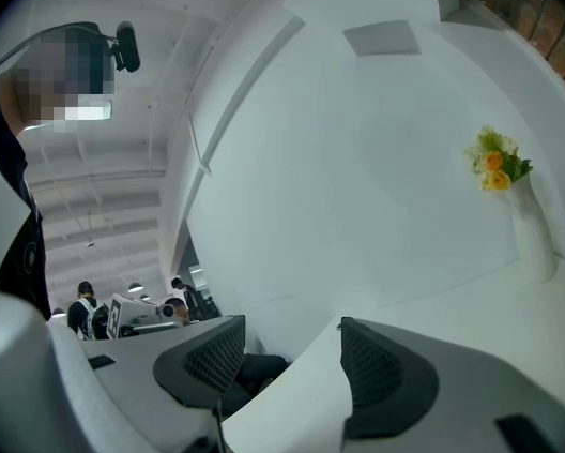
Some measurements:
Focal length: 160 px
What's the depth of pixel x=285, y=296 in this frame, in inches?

approx. 33.5 in

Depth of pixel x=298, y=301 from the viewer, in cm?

approx. 79.0 cm

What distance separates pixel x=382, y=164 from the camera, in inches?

approx. 17.7 in

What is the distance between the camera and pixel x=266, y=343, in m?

approx. 1.088 m

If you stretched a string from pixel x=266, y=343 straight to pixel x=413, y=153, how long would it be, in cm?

approx. 143.2 cm

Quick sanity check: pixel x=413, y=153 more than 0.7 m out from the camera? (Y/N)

N

